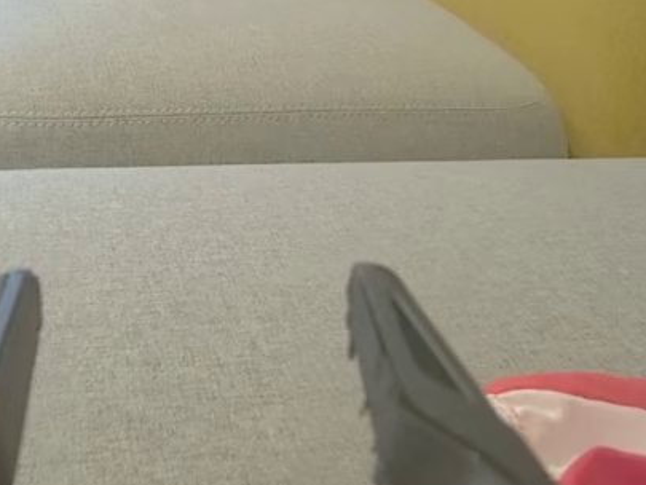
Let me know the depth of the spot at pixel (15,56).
Looks like 563 millimeters.
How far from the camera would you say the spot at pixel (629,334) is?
Looks like 323 millimeters.
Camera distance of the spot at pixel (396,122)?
That's 637 millimeters.
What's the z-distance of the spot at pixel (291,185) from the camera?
Around 403 millimeters.
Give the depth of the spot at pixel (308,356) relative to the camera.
Somewhere near 281 millimeters.
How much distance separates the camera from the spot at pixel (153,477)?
It's roughly 225 millimeters from the lens.
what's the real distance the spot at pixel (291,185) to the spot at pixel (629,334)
It's about 168 millimeters.
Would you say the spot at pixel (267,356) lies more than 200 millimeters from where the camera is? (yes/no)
yes
